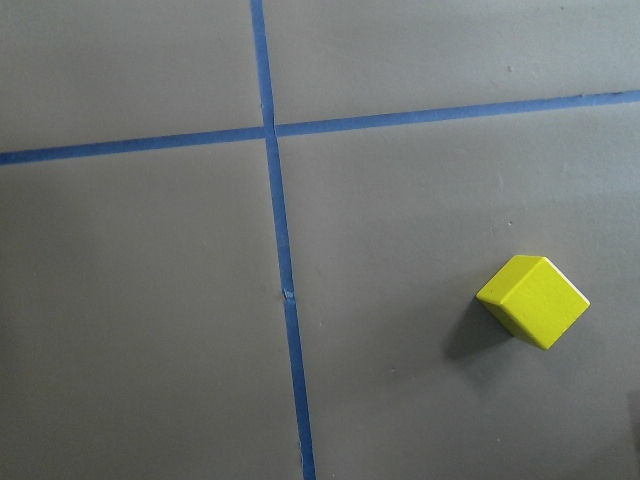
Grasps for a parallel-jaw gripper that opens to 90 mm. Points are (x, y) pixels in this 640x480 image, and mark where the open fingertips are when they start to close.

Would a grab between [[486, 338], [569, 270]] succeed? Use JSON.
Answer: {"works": true}

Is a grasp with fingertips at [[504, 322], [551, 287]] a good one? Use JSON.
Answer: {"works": false, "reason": "too_narrow"}

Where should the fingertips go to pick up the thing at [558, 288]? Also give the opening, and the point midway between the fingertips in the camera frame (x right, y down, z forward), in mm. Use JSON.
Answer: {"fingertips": [[476, 328], [572, 273]], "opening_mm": 90, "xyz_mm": [162, 46, 368]}

